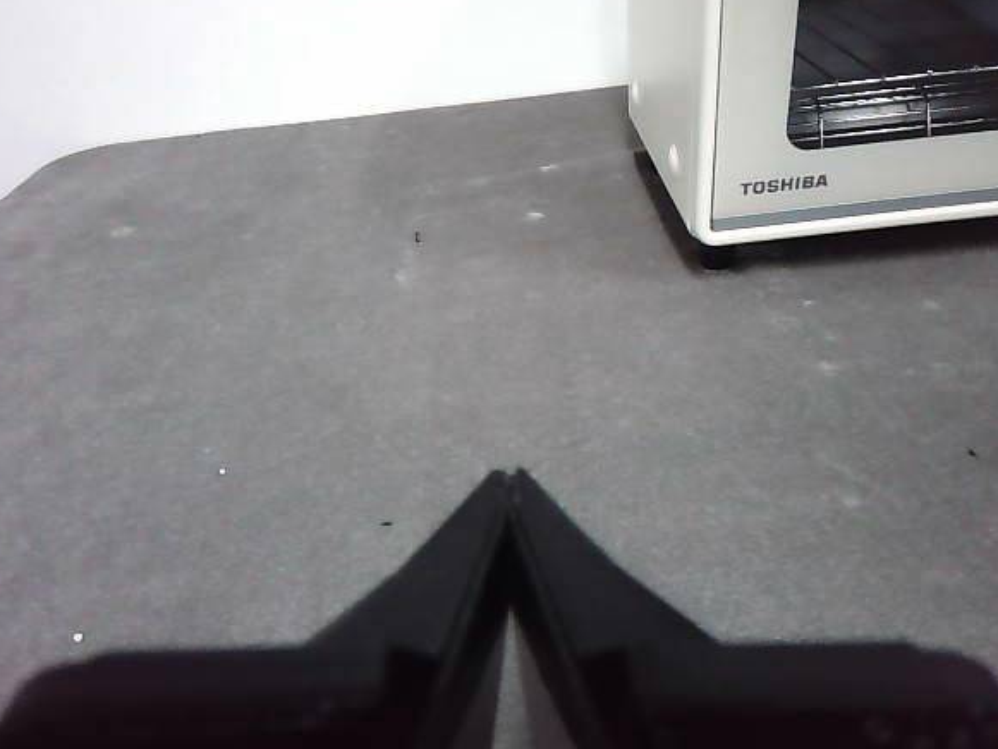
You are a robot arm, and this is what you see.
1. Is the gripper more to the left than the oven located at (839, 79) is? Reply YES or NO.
YES.
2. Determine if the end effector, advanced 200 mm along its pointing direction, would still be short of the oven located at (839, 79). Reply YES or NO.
YES.
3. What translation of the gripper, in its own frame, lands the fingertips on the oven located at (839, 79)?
Right 146 mm / up 57 mm / forward 260 mm.
